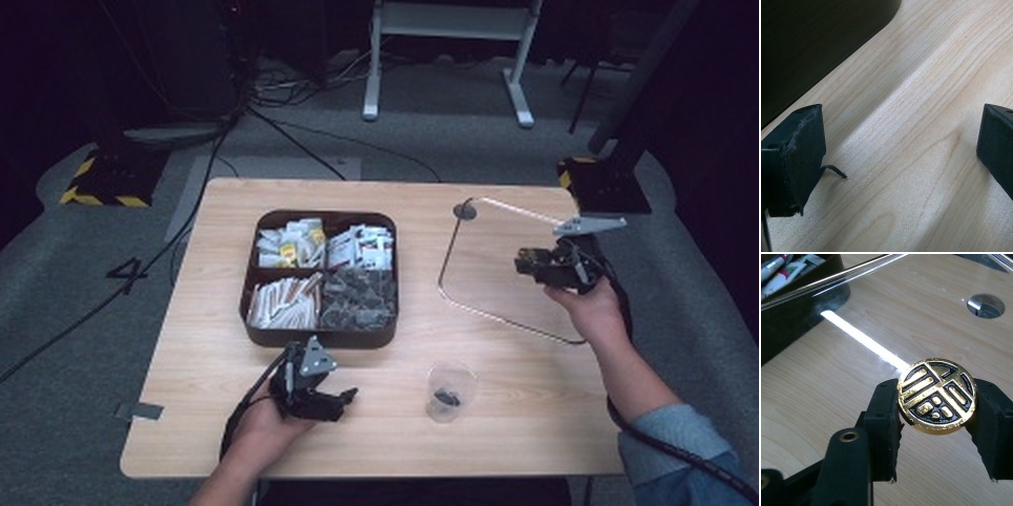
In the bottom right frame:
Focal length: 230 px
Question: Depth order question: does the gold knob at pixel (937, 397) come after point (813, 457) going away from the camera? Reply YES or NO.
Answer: NO.

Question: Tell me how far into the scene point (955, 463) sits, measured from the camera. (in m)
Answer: 0.190 m.

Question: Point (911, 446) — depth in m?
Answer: 0.202 m.

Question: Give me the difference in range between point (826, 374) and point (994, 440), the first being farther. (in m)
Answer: 0.186 m.

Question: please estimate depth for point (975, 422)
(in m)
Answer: 0.087 m.

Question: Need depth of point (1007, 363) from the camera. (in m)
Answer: 0.237 m.

